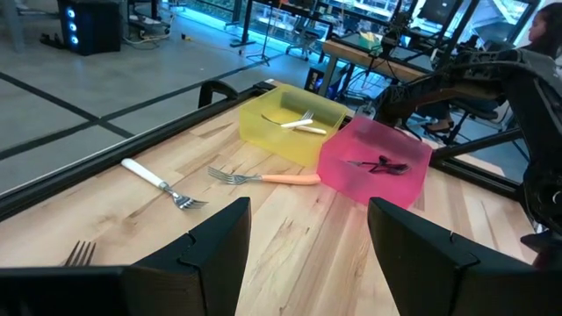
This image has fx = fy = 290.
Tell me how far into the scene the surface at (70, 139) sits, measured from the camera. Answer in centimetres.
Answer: 169.7 centimetres
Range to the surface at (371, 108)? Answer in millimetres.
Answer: 755 millimetres
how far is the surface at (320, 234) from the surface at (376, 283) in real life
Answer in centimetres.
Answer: 9.8 centimetres
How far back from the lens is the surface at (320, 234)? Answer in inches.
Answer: 16.7 inches
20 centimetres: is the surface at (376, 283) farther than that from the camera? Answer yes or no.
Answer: Yes
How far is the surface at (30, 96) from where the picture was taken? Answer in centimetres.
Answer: 196.7 centimetres
